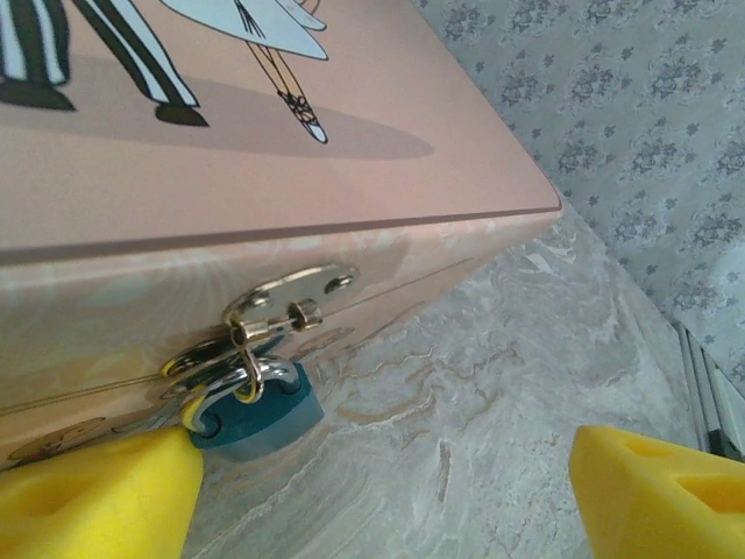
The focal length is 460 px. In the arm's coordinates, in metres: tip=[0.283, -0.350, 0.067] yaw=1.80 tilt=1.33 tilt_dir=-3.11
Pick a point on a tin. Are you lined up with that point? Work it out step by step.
Tin: pixel (384, 140)
Spot straight below the gripper: (266, 519)
Error right in the image ~ -0.031 m (measured parallel to the ground, though from here the point appears right of the landing spot)
Error up in the image ~ 0.035 m
Image right, in the arm's axes = (cos(yaw), sin(yaw)) = (cos(1.80), sin(1.80)) = (-0.227, 0.974)
Image up, in the arm's axes = (-sin(yaw), cos(yaw)) = (-0.974, -0.227)
Move = error right * image right + error up * image up = -0.031 * (-0.227, 0.974) + 0.035 * (-0.974, -0.227) = (-0.027, -0.038) m
Target = tip + move = (0.283, -0.350) + (-0.027, -0.038) = (0.256, -0.388) m
Distance to move = sqrt((-0.027)**2 + (-0.038)**2) = 0.047 m
Lined up (within 0.02 m)? 0.047 >= 0.02, so no
